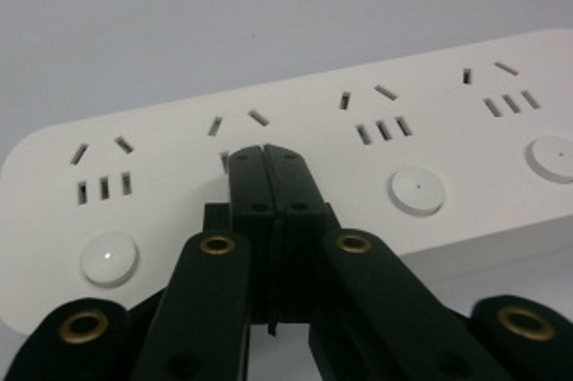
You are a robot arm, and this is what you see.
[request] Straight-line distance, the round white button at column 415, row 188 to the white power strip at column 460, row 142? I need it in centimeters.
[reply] 2.4 cm
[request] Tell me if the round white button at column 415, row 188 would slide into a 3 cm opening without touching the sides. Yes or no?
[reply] yes
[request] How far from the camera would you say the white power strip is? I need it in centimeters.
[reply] 11.8 cm
